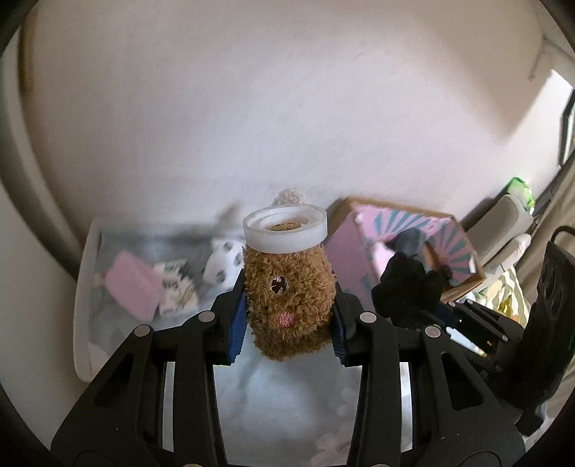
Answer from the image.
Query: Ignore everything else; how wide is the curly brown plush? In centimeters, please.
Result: 3.7
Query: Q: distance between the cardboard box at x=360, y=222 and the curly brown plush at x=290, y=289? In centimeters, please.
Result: 21.9
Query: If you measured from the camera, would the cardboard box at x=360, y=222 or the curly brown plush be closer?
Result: curly brown plush
